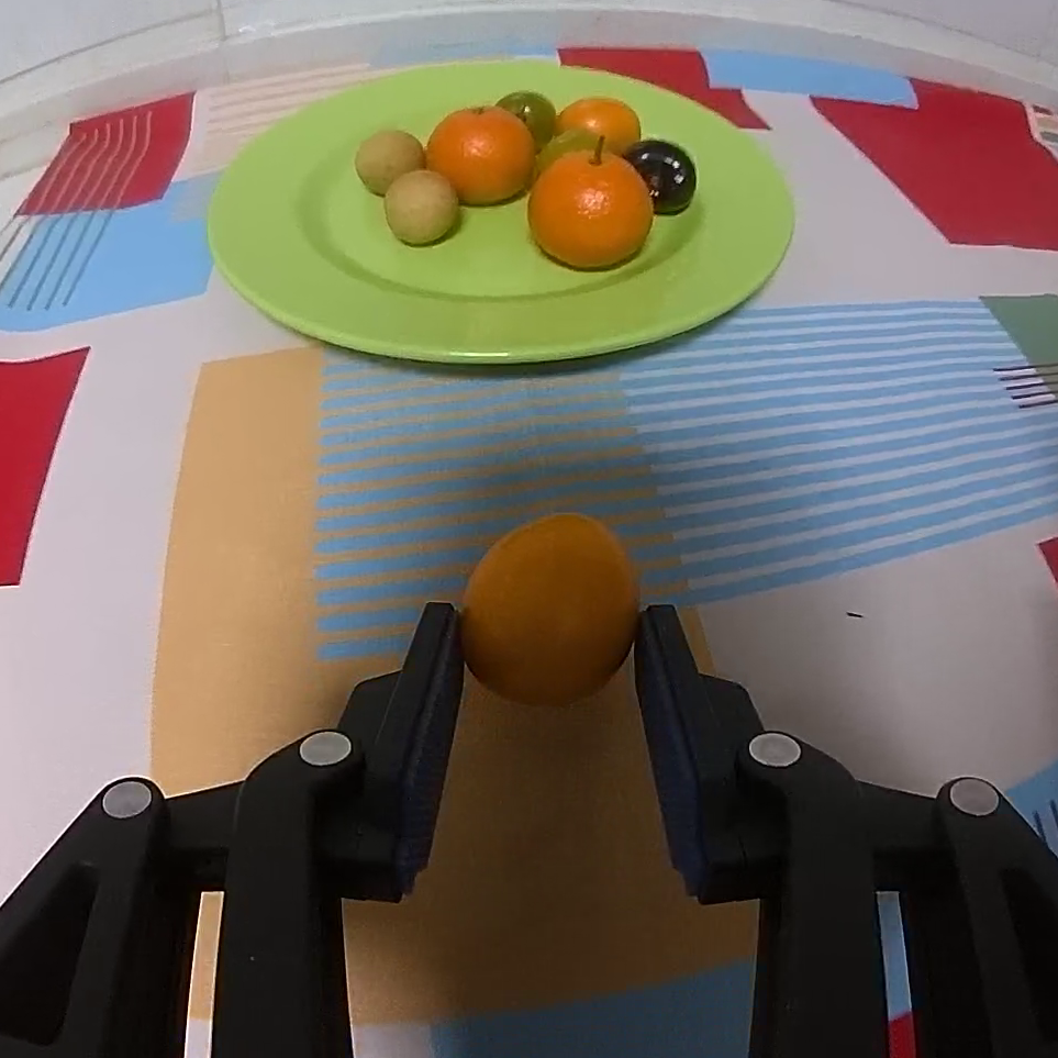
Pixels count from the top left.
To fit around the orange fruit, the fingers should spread 30 millimeters.
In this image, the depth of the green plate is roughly 198 millimeters.
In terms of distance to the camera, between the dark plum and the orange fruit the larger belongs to the dark plum.
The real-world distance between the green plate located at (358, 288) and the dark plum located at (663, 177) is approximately 113 millimeters.
